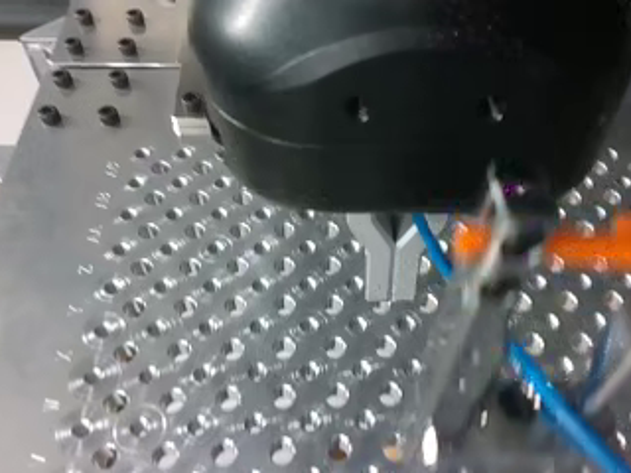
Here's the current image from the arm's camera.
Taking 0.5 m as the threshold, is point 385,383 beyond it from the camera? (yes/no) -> no
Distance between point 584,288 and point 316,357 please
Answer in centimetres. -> They're about 12.1 cm apart.
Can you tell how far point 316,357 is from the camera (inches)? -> 9.2 in from the camera.
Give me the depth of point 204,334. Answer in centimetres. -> 23.9 cm from the camera.
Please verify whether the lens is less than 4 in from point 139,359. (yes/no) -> no
